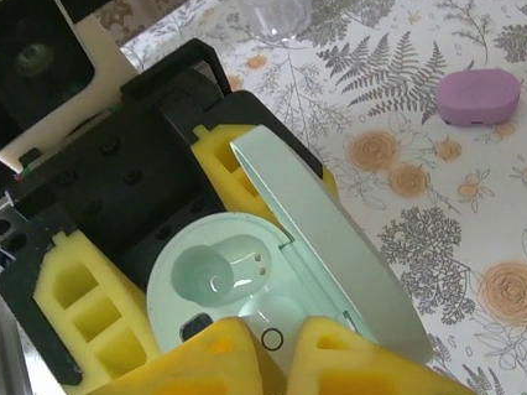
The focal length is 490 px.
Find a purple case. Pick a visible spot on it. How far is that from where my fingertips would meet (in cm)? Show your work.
Where the fingertips would meet: at (273, 347), depth ~ 9.3 cm
Purple case: at (481, 95), depth ~ 35.8 cm
Ahead = object depth - fingertip depth = 35.8 - 9.3 = 26.5 cm
Right of the fingertips ~ 15.8 cm
Down from the fingertips ~ -8.5 cm
Distance = sqrt(ahead**2 + right**2 + down**2) = sqrt(26.5**2 + 15.8**2 + (-8.5)**2) = 32.0 cm
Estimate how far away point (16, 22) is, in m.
0.100
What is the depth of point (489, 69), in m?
0.369
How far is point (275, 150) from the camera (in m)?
0.095
